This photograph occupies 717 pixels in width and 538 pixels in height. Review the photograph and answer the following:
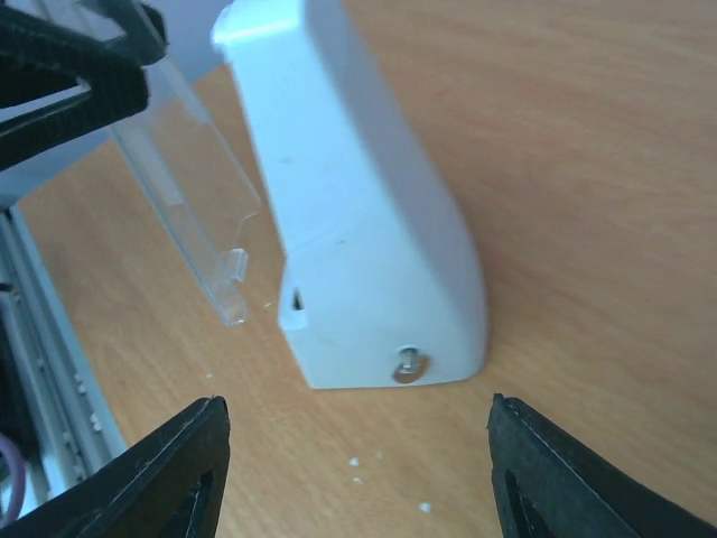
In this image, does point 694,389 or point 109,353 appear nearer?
point 694,389

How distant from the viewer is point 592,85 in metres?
0.362

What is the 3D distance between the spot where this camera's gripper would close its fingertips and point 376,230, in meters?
0.088

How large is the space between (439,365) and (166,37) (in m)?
0.192

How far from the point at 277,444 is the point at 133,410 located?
111mm

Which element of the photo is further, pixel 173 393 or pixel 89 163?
pixel 89 163

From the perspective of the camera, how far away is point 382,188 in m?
0.157

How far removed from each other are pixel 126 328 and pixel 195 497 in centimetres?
29.6

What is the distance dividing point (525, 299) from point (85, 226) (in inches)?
16.11

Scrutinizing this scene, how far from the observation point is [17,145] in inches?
5.15

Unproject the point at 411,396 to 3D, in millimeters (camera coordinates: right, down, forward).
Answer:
(32, 74, 250)

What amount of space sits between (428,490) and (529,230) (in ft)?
0.576

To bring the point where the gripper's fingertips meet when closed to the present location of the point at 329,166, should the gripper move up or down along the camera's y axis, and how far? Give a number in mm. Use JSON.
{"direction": "up", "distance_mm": 68}

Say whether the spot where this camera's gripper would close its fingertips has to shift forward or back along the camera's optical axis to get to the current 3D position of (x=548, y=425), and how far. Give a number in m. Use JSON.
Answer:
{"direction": "back", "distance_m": 0.019}

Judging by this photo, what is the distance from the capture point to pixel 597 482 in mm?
58

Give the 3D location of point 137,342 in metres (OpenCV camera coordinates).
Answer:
(-0.163, 0.057, 0.327)

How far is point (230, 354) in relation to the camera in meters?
0.299

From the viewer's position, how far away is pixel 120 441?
0.932 ft

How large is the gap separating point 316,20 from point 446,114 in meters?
0.286

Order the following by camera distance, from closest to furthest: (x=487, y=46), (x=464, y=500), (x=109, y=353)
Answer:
(x=464, y=500) → (x=109, y=353) → (x=487, y=46)

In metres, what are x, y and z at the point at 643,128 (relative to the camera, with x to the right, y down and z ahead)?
(0.212, -0.101, 0.321)

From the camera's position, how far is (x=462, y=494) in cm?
21.5

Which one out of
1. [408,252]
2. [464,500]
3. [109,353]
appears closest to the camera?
[408,252]

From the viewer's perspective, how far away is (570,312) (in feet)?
0.835

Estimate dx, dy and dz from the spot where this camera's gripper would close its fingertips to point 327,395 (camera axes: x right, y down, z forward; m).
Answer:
(-0.017, 0.043, 0.168)

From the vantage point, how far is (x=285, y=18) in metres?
0.120

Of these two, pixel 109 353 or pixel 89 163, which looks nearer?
pixel 109 353
